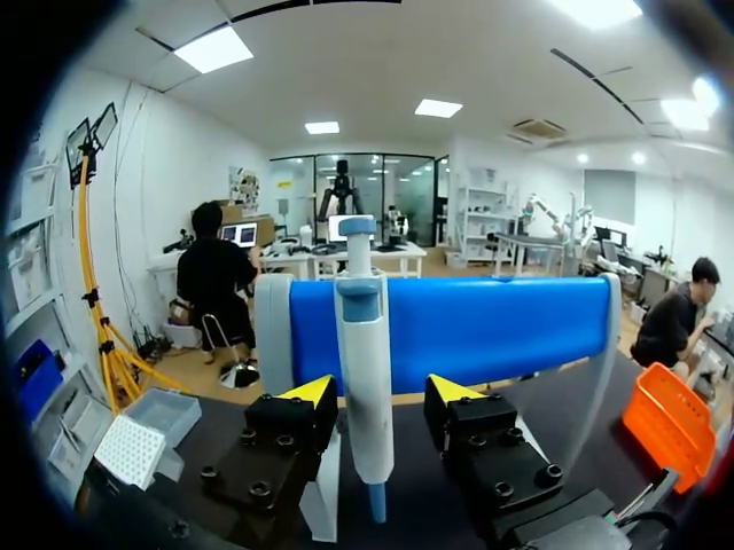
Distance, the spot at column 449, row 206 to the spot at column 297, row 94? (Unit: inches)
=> 139.0
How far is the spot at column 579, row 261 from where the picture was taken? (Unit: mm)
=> 1942
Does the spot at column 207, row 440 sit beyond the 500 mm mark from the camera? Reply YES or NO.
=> NO
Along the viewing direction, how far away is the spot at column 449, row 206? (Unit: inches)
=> 183.3
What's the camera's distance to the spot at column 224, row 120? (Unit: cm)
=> 253.7
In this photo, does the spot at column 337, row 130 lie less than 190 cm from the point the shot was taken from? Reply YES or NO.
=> NO
